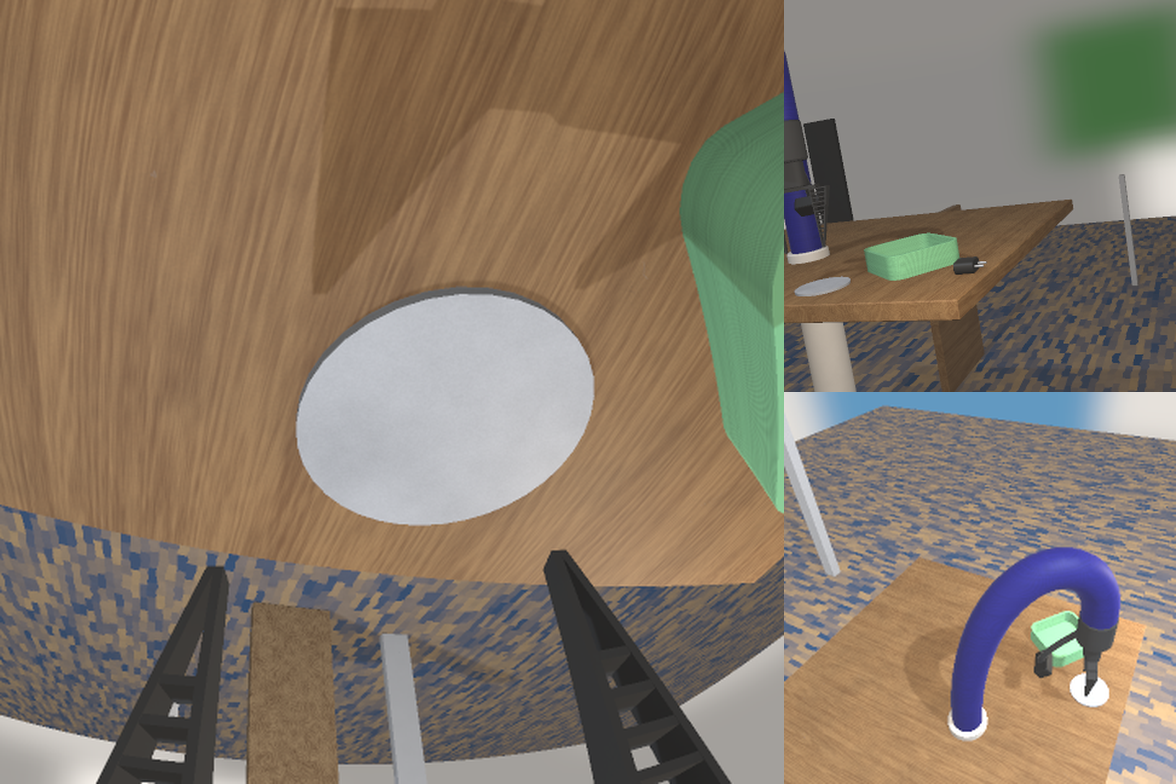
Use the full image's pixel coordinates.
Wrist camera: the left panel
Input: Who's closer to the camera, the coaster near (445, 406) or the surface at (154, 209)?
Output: The surface at (154, 209).
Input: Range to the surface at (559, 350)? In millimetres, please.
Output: 149 millimeters.
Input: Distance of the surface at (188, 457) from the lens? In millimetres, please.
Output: 163 millimeters.
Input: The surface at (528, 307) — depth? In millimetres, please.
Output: 139 millimeters.
